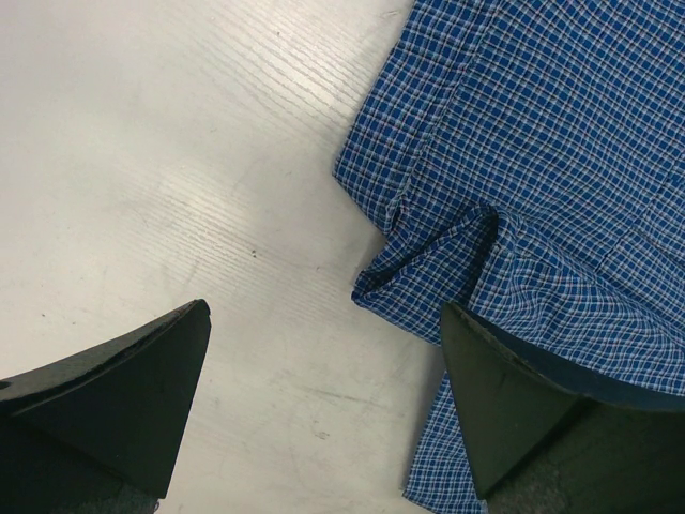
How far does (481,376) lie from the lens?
4.25 inches

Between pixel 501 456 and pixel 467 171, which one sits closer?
pixel 501 456

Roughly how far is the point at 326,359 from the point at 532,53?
20.8cm

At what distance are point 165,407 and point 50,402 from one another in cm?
4.7

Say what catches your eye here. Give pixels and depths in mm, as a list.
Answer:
- small pucker (428,258): 231 mm

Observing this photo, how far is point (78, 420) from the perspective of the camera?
0.076 metres

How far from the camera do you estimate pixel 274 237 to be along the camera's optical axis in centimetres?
24.4

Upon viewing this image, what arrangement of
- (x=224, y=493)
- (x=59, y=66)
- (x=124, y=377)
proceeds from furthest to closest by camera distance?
(x=224, y=493) > (x=59, y=66) > (x=124, y=377)

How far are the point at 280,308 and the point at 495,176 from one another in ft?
0.477

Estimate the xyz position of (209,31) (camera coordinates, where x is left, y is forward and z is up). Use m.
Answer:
(0.066, 0.209, 0.116)

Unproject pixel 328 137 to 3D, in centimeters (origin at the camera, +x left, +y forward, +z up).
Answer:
(0.7, 22.9, 6.8)

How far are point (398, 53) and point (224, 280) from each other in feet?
0.513

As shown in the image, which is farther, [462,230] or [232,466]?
[232,466]

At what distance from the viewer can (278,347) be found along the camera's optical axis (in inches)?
10.42

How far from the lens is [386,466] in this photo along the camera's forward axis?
0.298 m

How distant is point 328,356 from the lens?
0.882 ft

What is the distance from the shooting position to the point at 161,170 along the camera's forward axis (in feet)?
0.748

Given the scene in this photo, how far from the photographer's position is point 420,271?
23.1 cm
